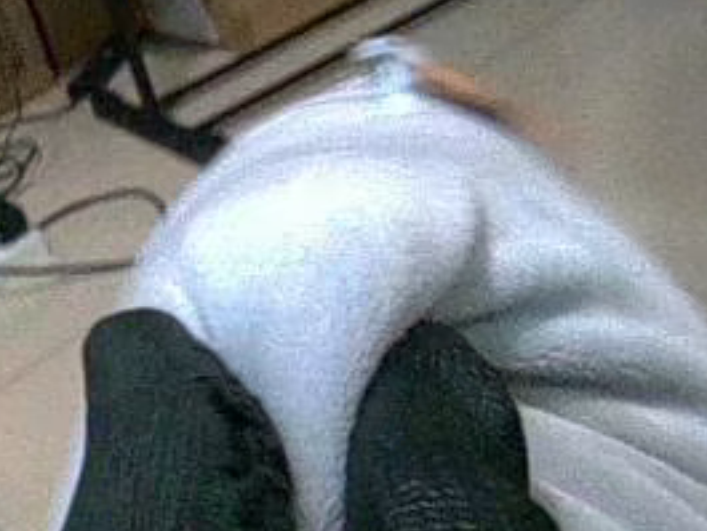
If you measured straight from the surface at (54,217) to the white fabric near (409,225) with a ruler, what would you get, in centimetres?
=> Roughly 125.8 centimetres.
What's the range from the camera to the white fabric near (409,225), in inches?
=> 3.5 inches from the camera.
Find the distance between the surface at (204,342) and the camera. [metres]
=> 0.081 metres or so.
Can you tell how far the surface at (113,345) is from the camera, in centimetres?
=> Estimated at 8.2 centimetres.
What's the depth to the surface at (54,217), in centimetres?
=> It's about 129.0 centimetres away.
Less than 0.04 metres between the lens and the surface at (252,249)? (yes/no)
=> no
